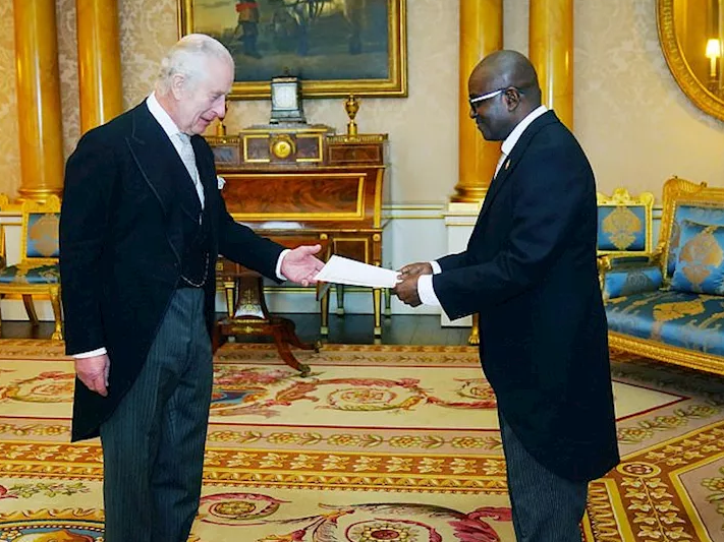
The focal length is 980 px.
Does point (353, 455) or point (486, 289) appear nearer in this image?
point (486, 289)

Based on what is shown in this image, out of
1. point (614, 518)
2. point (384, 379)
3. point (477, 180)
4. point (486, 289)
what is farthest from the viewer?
point (477, 180)

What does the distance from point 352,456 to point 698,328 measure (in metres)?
1.88

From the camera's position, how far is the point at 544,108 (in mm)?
2537

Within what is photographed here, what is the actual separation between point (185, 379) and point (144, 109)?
760mm

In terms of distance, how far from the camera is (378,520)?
343cm

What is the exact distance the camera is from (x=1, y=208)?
743cm

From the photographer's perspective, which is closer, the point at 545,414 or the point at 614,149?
the point at 545,414

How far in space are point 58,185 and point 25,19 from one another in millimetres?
1258

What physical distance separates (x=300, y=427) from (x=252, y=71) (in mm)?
3696

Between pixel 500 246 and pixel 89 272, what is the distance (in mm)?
1048

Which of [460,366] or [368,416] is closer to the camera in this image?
[368,416]

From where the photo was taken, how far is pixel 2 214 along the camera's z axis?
7.40 metres

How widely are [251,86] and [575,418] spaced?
5475 millimetres

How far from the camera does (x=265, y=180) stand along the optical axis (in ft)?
22.6

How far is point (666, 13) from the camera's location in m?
6.98

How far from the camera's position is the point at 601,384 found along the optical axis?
2.48 meters

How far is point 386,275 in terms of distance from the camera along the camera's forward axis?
284cm

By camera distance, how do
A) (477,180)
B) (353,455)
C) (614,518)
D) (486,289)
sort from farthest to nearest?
1. (477,180)
2. (353,455)
3. (614,518)
4. (486,289)

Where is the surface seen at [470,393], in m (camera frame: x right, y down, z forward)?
(0.57, 0.64, 5.09)

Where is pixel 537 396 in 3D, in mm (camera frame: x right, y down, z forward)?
(439, 314, 2443)

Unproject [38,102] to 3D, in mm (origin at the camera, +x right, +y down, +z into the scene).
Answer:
(-2451, -1282, 7503)

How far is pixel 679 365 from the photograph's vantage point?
5.07 m
